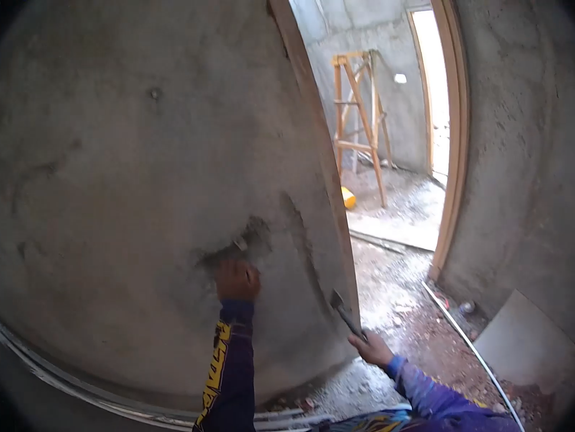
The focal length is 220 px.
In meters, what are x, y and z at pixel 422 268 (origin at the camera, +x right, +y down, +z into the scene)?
(1.099, 0.435, 1.526)

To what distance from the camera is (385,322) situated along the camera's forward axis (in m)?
1.325

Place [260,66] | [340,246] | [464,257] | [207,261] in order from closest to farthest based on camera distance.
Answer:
[260,66], [207,261], [340,246], [464,257]

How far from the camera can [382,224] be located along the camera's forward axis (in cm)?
211.2

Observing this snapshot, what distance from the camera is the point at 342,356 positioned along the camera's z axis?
3.588ft

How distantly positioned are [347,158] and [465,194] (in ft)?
7.321

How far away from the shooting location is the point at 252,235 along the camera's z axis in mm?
518

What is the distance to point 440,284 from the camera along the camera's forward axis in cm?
127.4

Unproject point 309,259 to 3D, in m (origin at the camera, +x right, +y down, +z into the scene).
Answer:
(0.058, 0.119, 0.590)

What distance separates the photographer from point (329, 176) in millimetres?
480

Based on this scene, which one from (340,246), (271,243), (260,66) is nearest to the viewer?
(260,66)

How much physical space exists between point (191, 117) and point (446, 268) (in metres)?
1.620

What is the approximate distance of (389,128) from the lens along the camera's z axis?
2492 mm

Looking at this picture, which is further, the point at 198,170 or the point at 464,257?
the point at 464,257

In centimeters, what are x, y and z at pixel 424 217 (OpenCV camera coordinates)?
(139.2, 1.9, 193.6)

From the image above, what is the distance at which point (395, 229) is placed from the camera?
198.4cm

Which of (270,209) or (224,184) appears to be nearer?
(224,184)

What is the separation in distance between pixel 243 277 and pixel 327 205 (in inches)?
10.12

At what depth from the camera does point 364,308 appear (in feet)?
4.946

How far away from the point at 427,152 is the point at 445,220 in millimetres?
1501

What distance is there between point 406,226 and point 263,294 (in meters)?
1.849

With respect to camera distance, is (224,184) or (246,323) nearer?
(224,184)

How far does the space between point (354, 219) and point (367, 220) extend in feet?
0.454
